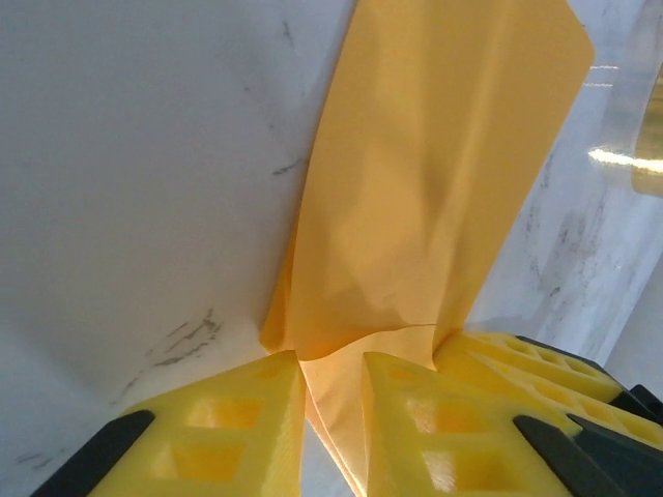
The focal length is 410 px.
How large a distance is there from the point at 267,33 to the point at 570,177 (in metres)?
0.169

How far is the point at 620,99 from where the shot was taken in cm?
19.3

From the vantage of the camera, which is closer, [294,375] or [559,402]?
[294,375]

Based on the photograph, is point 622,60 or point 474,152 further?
point 622,60

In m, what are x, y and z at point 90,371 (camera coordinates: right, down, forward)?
(-0.038, 0.020, 0.064)

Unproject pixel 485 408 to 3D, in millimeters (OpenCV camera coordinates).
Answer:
(25, 26, 66)

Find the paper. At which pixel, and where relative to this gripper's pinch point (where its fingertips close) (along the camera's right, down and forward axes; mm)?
(435, 186), offset (28, -46, 15)

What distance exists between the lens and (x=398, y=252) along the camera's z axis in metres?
0.110

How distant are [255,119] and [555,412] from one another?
104mm

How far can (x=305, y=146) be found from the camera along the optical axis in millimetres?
77

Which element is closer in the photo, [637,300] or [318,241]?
[318,241]

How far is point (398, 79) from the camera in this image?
86 mm

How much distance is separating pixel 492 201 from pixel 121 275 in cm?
11.7

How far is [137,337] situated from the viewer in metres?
0.068

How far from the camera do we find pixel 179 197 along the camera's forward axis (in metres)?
0.064

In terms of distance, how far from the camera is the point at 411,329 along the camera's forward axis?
0.429 feet

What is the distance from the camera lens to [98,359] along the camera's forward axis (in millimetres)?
65
